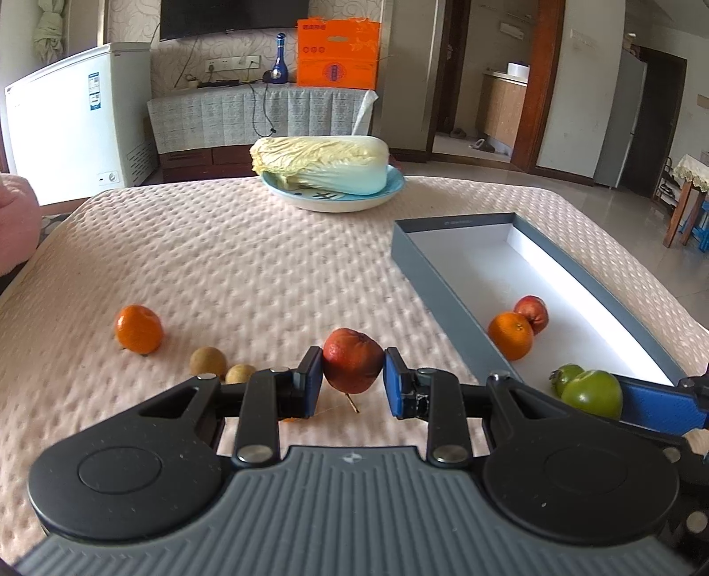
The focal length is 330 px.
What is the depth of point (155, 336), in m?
0.218
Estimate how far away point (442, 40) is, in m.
1.676
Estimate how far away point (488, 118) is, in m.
2.961
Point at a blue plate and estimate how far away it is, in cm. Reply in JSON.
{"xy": [395, 188], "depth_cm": 43.4}
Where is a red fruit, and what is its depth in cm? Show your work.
Pixel: (352, 366)
Edge pixels: (325, 341), (373, 382)
Apparent size = sqrt((373 - 325)^2 + (382 - 341)^2) = 63 px
Real size: about 2.8 cm
Depth = focal length * real size / apparent size = 330 * 2.8 / 63 = 14.7 cm
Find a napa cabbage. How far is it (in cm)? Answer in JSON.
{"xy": [319, 164], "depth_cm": 42.1}
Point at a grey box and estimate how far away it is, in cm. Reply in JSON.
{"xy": [426, 266], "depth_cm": 27.8}
